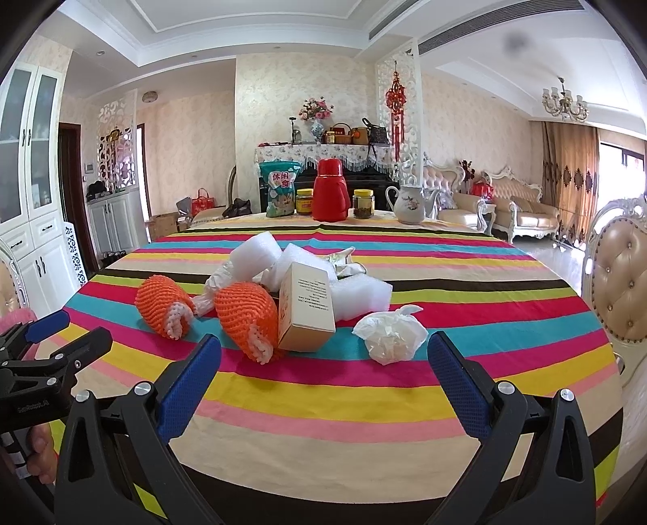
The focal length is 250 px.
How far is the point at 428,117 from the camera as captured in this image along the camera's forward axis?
2808mm

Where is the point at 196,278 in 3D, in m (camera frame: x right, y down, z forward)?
(-0.268, 0.025, 0.467)

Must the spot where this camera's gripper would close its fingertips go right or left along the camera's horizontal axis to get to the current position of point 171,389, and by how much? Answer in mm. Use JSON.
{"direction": "left", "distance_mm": 56}

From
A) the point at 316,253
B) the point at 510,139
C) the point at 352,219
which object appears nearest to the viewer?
the point at 316,253

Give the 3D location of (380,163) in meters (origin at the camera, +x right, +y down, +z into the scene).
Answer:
(0.604, -1.147, 2.571)

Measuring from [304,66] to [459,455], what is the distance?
10.924 feet

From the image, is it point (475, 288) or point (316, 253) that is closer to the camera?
point (475, 288)

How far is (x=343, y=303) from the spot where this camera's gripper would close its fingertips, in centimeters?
19.6

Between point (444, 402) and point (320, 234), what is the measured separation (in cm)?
59.9

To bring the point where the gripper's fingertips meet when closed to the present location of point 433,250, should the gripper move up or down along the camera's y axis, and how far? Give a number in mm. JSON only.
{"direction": "up", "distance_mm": 76}

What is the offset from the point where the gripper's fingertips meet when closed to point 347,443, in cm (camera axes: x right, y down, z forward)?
(1.6, 11.0, 3.9)

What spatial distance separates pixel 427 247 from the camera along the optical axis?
2.018 feet

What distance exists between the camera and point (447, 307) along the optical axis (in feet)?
1.156

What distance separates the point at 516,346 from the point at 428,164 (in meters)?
3.223

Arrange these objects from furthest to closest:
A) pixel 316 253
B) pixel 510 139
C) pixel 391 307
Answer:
pixel 510 139, pixel 316 253, pixel 391 307

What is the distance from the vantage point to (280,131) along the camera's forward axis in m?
2.513

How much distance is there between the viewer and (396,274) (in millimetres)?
474

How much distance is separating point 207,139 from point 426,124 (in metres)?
3.350

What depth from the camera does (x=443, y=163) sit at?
305.0 centimetres

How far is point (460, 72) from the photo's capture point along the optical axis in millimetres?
2248

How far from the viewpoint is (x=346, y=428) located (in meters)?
0.182

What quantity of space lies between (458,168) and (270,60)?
2.849 meters

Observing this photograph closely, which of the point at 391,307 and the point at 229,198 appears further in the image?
the point at 229,198

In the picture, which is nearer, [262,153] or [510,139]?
[262,153]

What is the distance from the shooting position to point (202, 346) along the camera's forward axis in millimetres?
98

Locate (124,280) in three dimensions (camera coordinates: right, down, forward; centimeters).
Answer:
(-48.3, 3.4, 45.2)

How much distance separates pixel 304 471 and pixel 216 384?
0.131 meters
